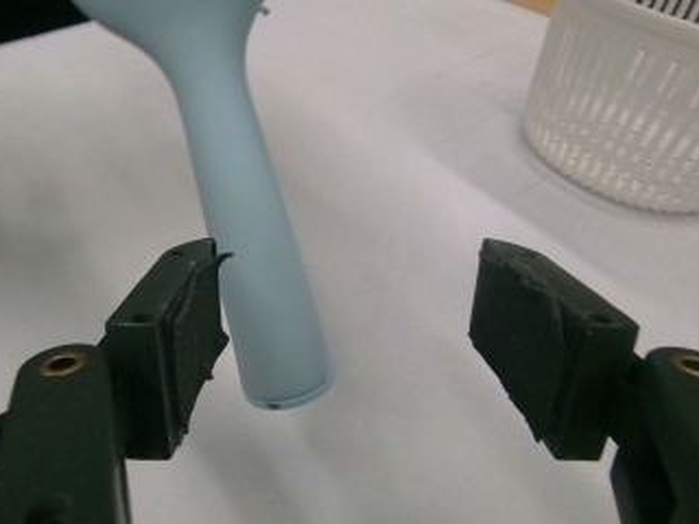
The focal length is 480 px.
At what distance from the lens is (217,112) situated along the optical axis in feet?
0.470

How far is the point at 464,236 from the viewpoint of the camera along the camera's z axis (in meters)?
0.250

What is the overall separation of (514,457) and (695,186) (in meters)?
0.170

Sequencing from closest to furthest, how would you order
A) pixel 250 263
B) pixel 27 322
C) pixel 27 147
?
pixel 250 263
pixel 27 322
pixel 27 147

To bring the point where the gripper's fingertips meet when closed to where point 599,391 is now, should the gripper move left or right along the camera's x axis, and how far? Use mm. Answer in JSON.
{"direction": "right", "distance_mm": 41}

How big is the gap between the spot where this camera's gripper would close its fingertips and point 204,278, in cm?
3.6

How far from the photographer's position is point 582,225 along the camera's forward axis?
0.258m

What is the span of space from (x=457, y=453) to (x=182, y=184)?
0.202 metres

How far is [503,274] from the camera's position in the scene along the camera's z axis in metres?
0.098

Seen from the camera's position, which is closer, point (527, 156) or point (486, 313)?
point (486, 313)

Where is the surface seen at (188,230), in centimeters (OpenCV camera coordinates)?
(-8.5, -1.7, 24.6)

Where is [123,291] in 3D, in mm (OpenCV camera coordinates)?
(-108, 14, 219)

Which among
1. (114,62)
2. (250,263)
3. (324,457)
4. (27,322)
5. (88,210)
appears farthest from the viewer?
(114,62)

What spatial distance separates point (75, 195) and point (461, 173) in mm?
226

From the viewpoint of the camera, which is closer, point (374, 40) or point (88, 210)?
point (88, 210)

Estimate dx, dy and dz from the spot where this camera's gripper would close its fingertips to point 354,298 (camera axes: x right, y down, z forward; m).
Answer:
(0.003, 0.010, 0.109)

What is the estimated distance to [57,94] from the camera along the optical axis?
334mm

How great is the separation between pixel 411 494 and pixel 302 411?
4.9 centimetres

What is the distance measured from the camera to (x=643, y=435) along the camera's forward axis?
0.235ft

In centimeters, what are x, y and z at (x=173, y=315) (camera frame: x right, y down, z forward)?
(-2.8, 0.9, 7.4)

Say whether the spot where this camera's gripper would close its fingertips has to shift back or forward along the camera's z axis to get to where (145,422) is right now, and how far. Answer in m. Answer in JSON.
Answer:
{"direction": "back", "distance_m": 0.041}

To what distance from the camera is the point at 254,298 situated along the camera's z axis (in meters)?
0.135

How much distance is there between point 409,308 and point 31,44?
403 mm

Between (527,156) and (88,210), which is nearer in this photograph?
(88,210)

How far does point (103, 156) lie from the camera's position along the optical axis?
0.287m

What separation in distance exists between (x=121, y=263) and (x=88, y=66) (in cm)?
22.5

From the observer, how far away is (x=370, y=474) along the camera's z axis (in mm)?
171
